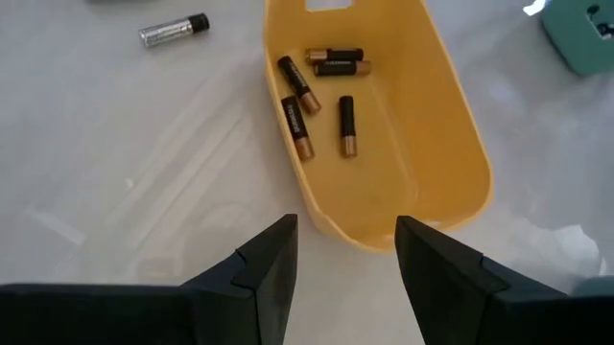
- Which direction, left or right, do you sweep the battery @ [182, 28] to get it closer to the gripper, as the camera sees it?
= right
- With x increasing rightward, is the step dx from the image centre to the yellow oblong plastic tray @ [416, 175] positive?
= yes
